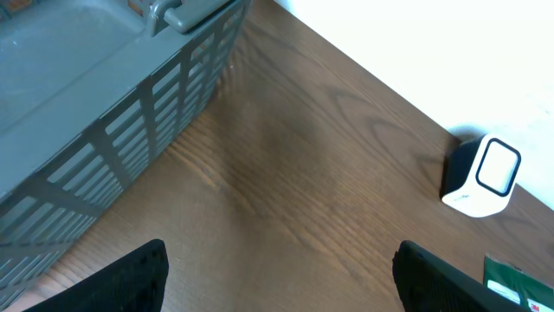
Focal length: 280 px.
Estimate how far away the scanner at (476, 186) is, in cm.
47.6
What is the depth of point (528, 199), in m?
0.571
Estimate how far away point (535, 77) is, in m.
0.411
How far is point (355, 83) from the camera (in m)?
0.522
